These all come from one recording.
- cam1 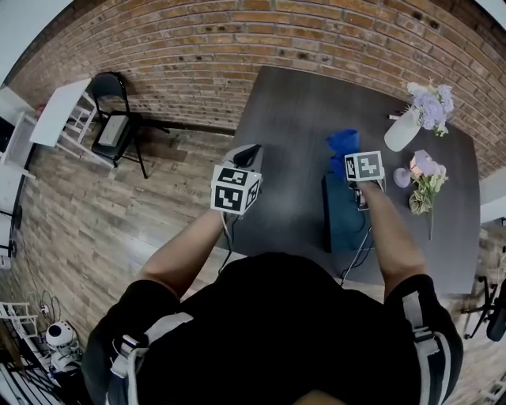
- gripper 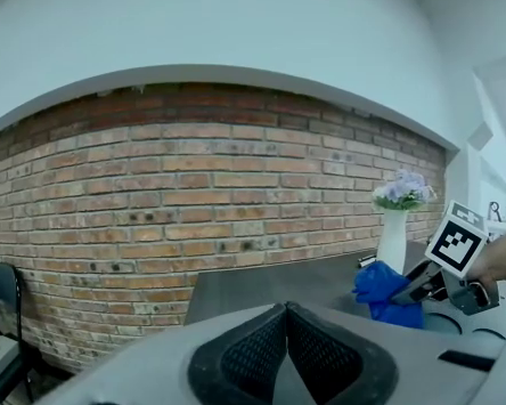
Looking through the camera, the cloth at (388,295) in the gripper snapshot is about 215 millimetres away.
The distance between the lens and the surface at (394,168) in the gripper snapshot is 735 millimetres.
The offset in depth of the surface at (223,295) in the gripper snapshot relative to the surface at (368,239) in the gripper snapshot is -275 millimetres.
